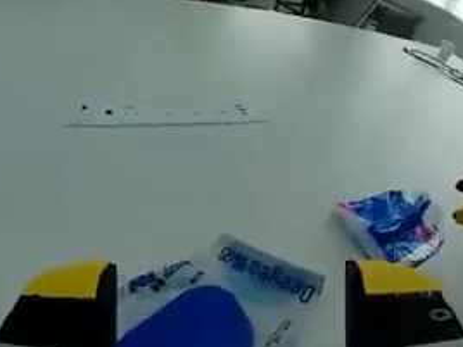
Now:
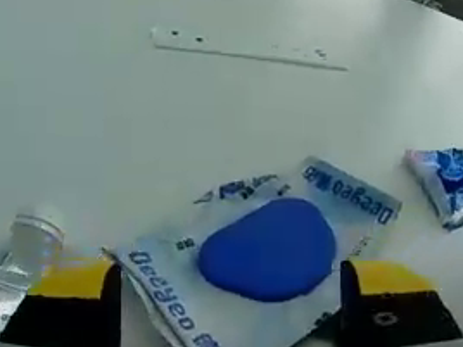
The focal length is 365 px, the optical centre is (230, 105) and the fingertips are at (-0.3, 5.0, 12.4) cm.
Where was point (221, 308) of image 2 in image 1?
out of view
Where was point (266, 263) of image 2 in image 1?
out of view
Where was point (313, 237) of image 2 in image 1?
[228, 327]
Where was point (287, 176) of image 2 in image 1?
[201, 261]
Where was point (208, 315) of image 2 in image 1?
out of view
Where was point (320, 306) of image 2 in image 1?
out of view
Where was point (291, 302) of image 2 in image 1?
out of view
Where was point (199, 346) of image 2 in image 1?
out of view
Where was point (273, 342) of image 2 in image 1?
out of view
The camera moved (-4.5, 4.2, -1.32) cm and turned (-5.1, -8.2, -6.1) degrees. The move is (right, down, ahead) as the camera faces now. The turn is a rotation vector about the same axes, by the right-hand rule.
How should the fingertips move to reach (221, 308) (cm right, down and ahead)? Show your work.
Same point in image 1: out of view, so can't triangulate
Depth by eye ≈ 19.0 cm
Right of the camera ≈ -0.5 cm
Down from the camera ≈ 11.9 cm
From the fingertips = (right, down, depth) - fingertips = (-0.5, 11.9, 19.0) - (-0.3, 5.0, 12.4) = (-0.2, 6.9, 6.6) cm
Between the fingers? no
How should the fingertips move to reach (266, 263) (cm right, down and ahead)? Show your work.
Same point in image 1: out of view, so can't triangulate
Depth by eye ≈ 22.1 cm
Right of the camera ≈ 2.3 cm
Down from the camera ≈ 10.3 cm
From the fingertips = (right, down, depth) - fingertips = (2.3, 10.3, 22.1) - (-0.3, 5.0, 12.4) = (2.6, 5.3, 9.7) cm
Between the fingers? no
